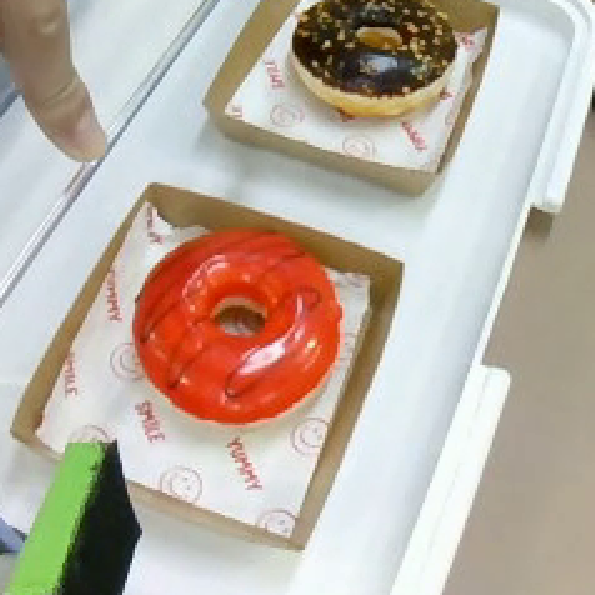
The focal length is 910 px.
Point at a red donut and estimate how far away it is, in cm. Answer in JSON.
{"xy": [231, 376], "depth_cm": 36.7}
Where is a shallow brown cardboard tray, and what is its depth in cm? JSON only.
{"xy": [468, 13], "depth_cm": 53.6}
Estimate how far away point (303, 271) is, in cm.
39.9
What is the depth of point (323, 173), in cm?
47.8
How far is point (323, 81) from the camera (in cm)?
48.7
